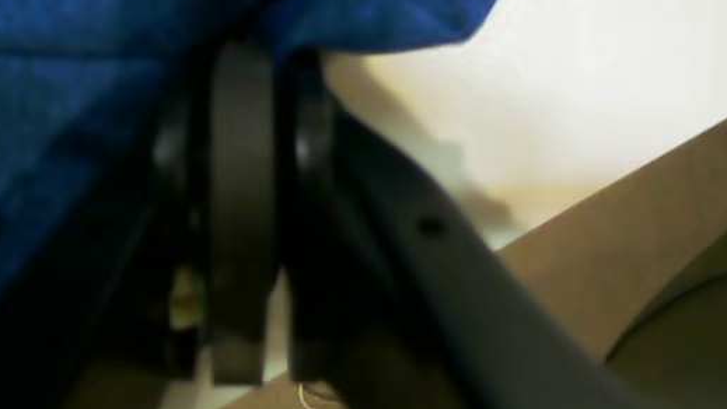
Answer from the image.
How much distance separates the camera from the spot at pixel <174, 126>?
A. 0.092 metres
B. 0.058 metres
A
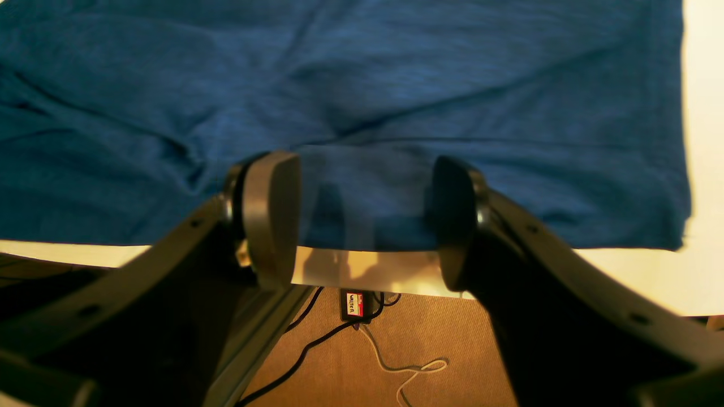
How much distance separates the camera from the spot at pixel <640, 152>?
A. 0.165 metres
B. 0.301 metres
A
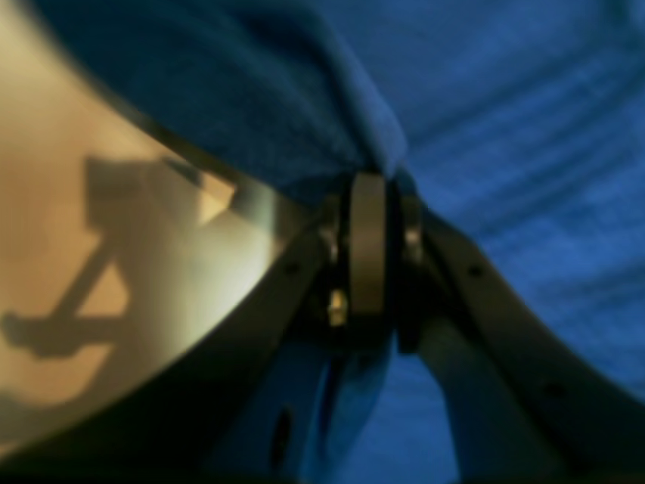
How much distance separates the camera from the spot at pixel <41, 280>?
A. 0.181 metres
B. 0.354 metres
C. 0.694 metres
A
